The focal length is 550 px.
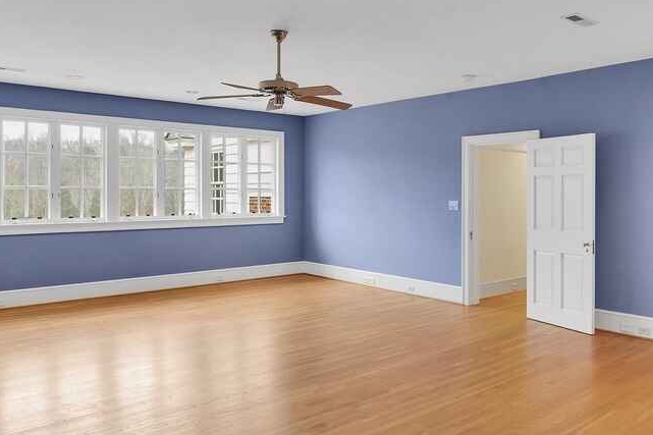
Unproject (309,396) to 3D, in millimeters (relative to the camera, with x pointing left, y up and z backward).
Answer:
(91, -1254, -4014)

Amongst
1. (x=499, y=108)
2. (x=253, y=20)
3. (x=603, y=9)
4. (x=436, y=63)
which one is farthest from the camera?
(x=499, y=108)

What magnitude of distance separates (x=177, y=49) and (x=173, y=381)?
9.54 ft

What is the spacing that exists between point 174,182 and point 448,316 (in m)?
4.64

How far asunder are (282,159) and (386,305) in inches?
140

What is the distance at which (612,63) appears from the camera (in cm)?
517

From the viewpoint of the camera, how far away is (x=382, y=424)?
3.47 metres

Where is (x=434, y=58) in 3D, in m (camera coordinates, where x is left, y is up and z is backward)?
(-1.07, 1.56, -5.22)

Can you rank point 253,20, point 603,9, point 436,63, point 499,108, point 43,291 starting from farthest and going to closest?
point 43,291 > point 499,108 > point 436,63 > point 253,20 > point 603,9

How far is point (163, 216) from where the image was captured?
851 centimetres

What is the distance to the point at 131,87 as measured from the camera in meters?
7.34

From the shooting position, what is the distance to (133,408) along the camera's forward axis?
157 inches

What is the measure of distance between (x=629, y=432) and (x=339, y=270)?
6066 millimetres

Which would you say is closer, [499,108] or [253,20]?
[253,20]

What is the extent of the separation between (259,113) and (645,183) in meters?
6.04

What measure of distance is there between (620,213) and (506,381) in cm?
236

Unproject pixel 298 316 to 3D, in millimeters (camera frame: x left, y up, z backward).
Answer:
(269, -1124, -6537)

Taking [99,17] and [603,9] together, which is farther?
[99,17]

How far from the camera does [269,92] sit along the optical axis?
15.3 ft

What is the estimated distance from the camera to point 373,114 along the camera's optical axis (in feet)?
26.9

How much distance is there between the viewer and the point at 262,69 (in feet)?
19.7

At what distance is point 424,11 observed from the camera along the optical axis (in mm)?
3875

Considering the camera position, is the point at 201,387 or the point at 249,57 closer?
the point at 201,387
